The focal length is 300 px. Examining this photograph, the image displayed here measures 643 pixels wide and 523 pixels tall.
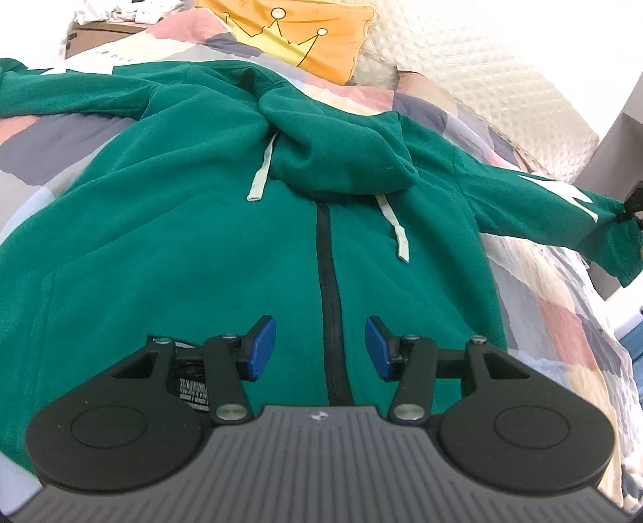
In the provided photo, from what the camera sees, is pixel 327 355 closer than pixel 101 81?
Yes

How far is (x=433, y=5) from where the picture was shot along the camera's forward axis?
754mm

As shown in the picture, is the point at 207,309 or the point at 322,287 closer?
the point at 207,309

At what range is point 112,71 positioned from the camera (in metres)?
0.358

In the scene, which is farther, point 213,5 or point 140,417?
point 213,5

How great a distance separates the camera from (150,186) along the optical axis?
0.213 m

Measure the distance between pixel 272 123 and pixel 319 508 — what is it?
15.17 inches

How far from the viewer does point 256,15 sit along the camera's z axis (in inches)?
28.76

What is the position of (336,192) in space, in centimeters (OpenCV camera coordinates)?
(1.7, -6.3, 31.5)

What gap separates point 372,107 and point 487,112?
1.963 feet

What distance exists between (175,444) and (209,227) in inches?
7.65

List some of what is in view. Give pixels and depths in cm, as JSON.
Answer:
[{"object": "green zip hoodie", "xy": [201, 240], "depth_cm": 21.0}, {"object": "patchwork bedspread", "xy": [563, 321], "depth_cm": 46.9}, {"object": "yellow crown-print pillow", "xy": [306, 36], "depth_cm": 75.6}]

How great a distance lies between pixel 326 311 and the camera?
21.4 cm

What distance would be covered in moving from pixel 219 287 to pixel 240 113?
241 millimetres

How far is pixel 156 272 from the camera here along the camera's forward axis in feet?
0.578

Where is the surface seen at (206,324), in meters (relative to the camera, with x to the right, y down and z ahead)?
(-0.070, 0.044, 0.174)

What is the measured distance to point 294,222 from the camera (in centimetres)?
27.5

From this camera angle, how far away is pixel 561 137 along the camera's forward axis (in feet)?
3.072
